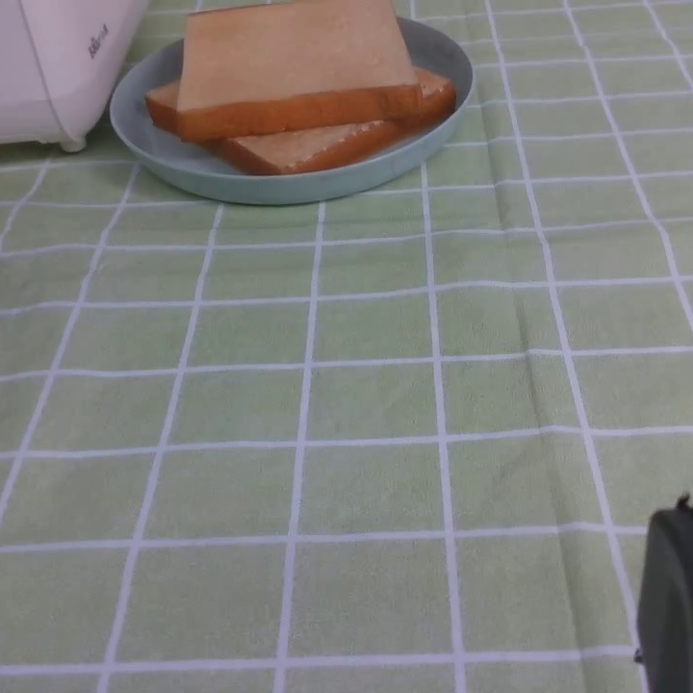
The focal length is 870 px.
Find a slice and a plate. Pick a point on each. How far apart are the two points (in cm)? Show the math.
Slice: at (296, 65), depth ≈ 44.1 cm
Plate: at (176, 160), depth ≈ 43.7 cm
Gap in the image plane ≈ 7.7 cm
Depth gap = 44.1 − 43.7 = 0.4 cm
Distance = √(gap in the image plane² + depth gap²) = √(7.7² + 0.4²) = 7.7 cm
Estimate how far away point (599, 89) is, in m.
0.473
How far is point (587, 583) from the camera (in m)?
0.249
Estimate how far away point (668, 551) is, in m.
0.097
